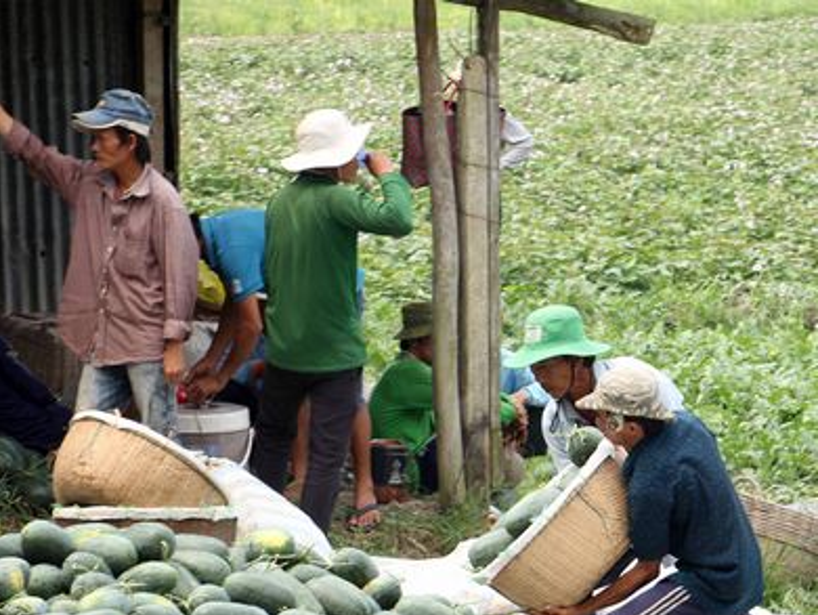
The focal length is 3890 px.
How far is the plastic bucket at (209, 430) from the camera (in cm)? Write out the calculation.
Opposite edges: (176, 431), (252, 431)
Physical size ≈ 34.6 cm
Apparent size = 252 - 176 = 76 px
Distance = focal length * physical size / apparent size = 3890 * 34.6 / 76 = 1771.0 cm
